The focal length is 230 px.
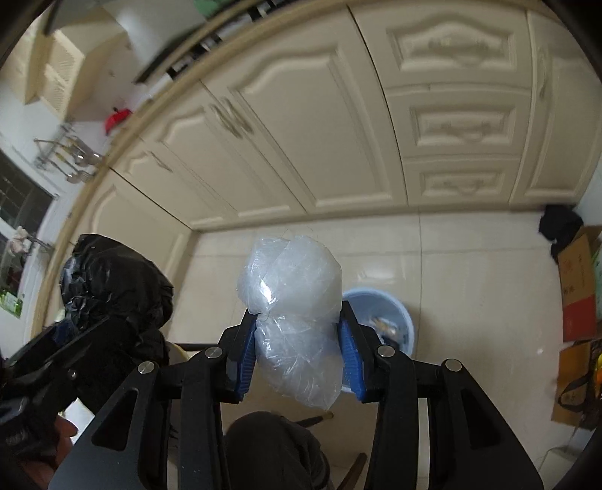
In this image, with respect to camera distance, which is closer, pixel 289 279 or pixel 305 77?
pixel 289 279

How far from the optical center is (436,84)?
34.8cm

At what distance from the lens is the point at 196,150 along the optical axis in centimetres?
71.1

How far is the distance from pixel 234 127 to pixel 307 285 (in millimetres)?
650

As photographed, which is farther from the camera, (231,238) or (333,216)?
(231,238)

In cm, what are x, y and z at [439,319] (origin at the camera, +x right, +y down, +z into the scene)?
(46.8, 23.3, 62.1)

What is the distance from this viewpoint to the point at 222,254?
4.032 ft

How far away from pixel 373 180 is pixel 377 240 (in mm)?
252

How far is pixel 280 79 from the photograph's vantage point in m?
0.443

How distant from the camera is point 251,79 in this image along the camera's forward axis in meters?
0.448

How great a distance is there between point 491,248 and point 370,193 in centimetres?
50.8

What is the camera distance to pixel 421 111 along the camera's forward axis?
1.406 feet

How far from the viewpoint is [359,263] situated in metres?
0.852

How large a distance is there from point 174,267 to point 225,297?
0.429 m

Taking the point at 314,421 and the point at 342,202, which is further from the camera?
the point at 342,202

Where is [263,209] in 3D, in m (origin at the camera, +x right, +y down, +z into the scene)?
(-0.137, -0.169, 1.003)

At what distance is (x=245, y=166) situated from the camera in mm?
760

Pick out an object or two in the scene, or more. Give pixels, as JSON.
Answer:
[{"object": "blue bin", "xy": [392, 317]}, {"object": "clear bag", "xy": [297, 313]}]
